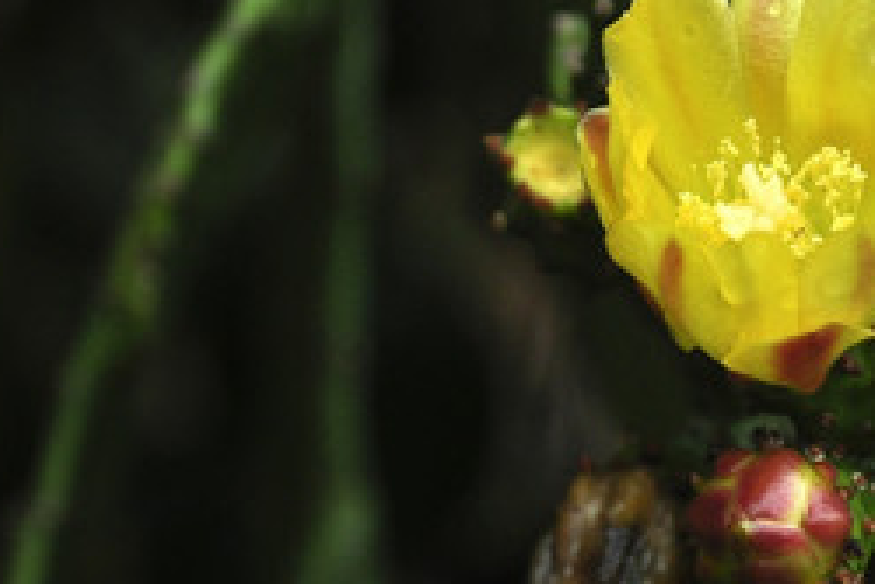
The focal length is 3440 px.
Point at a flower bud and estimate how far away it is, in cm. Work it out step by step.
Pixel: (778, 529)
Edges: (691, 505), (866, 554)
Apparent size = sqrt((866 - 691)**2 + (554 - 505)**2) = 182 px
Real size ~ 2.5 cm
Distance from the camera = focal length * real size / apparent size = 3440 * 2.5 / 182 = 47.3 cm
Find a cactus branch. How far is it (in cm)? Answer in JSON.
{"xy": [145, 274], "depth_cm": 65.9}
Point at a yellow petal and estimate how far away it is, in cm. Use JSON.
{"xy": [677, 75], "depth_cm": 49.2}
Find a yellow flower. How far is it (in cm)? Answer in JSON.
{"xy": [792, 155], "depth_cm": 50.1}
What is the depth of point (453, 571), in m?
0.91
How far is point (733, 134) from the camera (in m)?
0.50
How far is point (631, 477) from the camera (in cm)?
51.1
